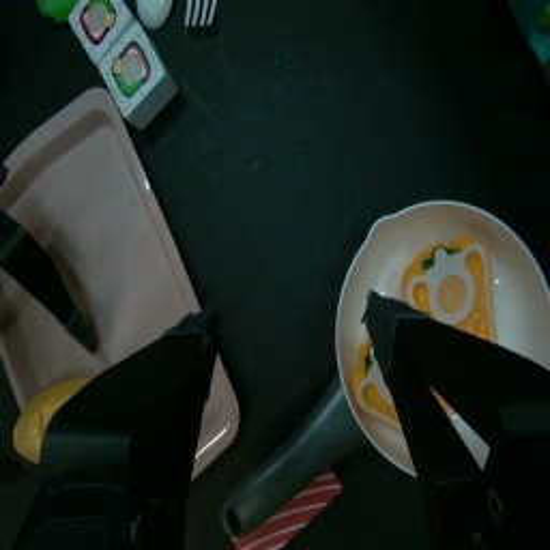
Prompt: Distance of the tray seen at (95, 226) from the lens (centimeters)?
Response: The depth is 25.8 centimeters.

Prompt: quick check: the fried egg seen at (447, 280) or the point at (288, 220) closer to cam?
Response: The fried egg seen at (447, 280) is closer.

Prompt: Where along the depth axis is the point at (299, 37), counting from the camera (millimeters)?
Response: 238 millimeters.

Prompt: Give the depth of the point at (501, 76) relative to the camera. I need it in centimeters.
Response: 21.0 centimeters.

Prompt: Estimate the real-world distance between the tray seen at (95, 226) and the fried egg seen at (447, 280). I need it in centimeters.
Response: ~24.8 centimeters

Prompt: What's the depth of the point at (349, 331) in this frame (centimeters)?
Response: I'd estimate 20.3 centimeters.

